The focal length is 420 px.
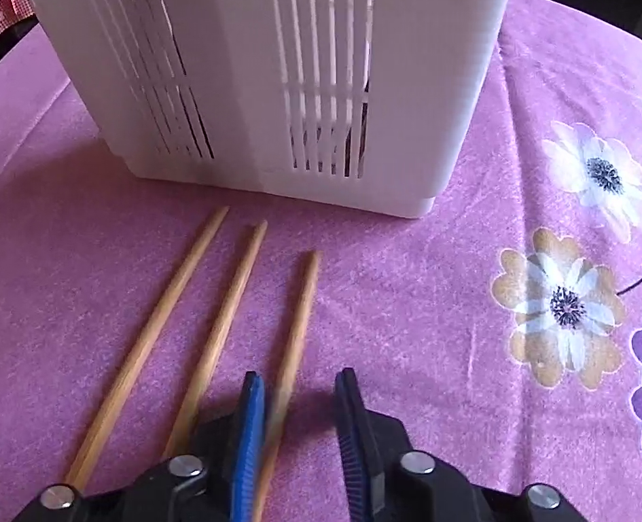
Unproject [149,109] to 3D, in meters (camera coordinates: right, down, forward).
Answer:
(-0.058, -0.053, 0.128)

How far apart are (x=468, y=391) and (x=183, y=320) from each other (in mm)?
99

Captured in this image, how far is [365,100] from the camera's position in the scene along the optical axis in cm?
10.9

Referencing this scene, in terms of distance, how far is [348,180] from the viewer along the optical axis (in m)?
0.143

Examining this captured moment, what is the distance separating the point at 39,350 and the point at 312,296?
0.109 m

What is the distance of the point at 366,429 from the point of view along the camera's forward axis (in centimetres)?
9.2

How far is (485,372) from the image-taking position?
5.07 inches

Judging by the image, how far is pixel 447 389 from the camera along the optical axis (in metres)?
0.126

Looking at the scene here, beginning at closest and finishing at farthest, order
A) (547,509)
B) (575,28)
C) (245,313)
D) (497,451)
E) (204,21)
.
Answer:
(547,509) < (204,21) < (497,451) < (245,313) < (575,28)

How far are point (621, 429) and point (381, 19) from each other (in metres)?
0.154

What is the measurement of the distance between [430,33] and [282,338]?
0.101 m

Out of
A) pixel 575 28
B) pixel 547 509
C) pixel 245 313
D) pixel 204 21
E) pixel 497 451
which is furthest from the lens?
pixel 575 28

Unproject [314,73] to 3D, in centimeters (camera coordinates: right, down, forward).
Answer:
(-0.1, -5.0, 10.3)

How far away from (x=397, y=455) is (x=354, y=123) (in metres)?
0.090

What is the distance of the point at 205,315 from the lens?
14.0cm

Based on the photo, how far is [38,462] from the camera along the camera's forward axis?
11.2 cm

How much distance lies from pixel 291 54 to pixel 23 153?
0.183 metres

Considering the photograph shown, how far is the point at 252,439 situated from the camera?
9.4 centimetres

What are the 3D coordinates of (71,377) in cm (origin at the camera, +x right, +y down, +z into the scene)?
(-9.0, 4.1, 12.8)

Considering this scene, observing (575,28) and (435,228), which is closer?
(435,228)

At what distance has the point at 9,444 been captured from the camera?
11.4 cm

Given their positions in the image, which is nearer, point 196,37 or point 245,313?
point 196,37

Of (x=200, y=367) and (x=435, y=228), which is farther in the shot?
(x=435, y=228)
